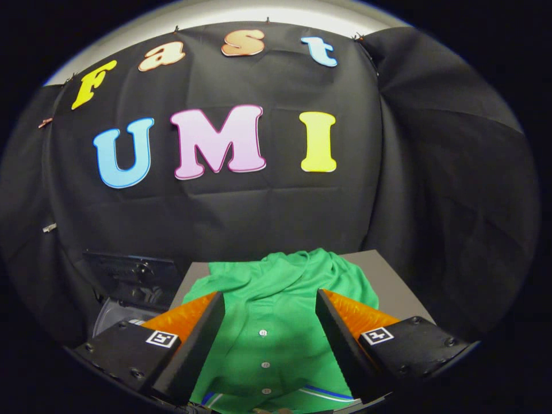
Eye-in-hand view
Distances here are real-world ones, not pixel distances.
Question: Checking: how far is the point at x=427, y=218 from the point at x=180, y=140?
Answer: 102.0 centimeters

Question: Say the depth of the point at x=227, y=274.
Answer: 26.6 centimeters

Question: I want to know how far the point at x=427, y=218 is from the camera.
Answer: 57.3 centimeters

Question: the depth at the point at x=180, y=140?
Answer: 60.1 centimeters

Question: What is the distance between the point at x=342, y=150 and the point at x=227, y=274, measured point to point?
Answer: 70.9 centimeters

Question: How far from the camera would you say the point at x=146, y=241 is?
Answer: 68.1 centimeters

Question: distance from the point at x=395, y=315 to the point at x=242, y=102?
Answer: 80.7 centimeters

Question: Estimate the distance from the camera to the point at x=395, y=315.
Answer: 17.4 centimeters

